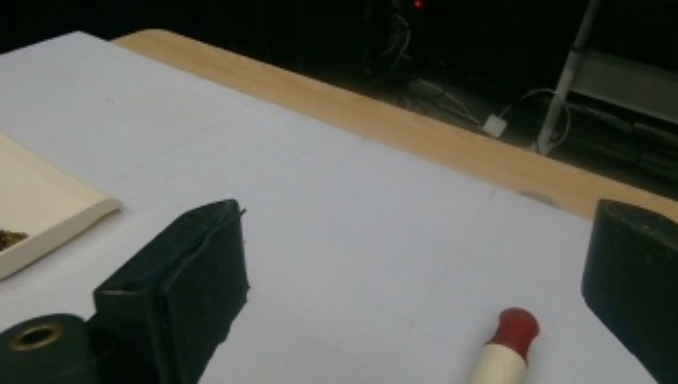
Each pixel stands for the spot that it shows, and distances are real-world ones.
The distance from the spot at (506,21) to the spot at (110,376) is 176 cm.
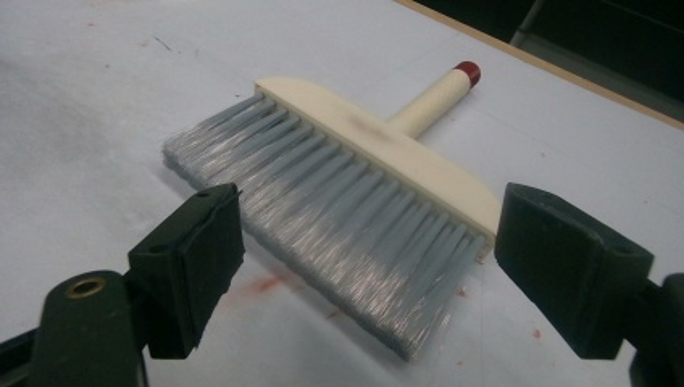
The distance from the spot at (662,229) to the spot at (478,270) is 15 cm.
